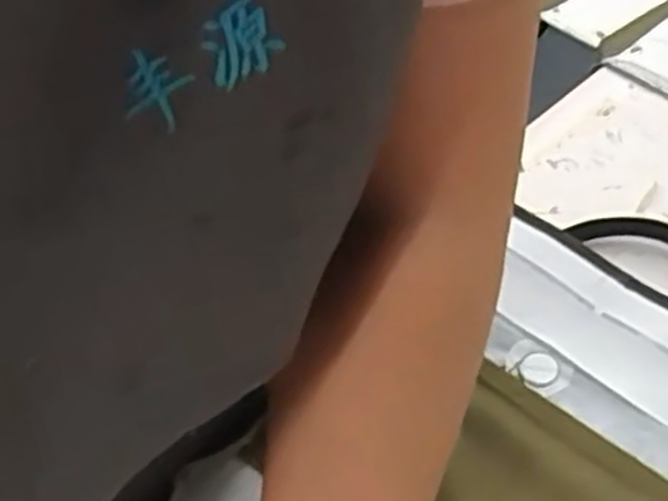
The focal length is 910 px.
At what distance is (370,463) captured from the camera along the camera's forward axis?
0.32 meters

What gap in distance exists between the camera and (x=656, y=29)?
2.236 feet

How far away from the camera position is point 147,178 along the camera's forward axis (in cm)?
23.0

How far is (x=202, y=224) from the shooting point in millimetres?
243

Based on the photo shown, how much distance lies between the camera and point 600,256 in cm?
51.8

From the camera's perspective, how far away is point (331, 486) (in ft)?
1.04

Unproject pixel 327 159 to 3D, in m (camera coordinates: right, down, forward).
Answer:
(0.000, -0.023, 0.244)

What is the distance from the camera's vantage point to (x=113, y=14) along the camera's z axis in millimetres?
204

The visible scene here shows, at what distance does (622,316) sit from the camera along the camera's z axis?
486 mm

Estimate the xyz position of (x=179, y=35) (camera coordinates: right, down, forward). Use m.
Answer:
(-0.031, -0.045, 0.211)

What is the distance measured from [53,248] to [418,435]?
5.84 inches

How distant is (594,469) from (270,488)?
0.18 m

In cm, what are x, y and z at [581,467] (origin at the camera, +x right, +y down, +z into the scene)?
(12.3, 10.8, 43.3)

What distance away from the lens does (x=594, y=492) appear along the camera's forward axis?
422mm
